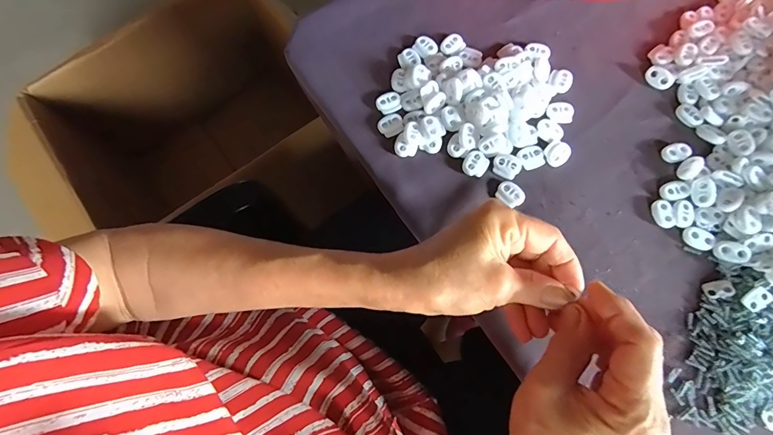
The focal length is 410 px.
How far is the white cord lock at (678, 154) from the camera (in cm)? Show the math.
Edges: (661, 158), (691, 147)
True span ≈ 2.5 cm
Apparent span = sqrt((691 - 661)^2 + (158 - 147)^2) = 32 px
Distance = focal length * true span / apparent span = 410 * 2.5 / 32 = 32.0 cm
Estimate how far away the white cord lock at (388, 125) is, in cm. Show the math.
Edges: (378, 130), (402, 118)
True span ≈ 2.3 cm
Apparent span = sqrt((402 - 378)^2 + (130 - 118)^2) = 27 px
Distance = focal length * true span / apparent span = 410 * 2.3 / 27 = 34.9 cm
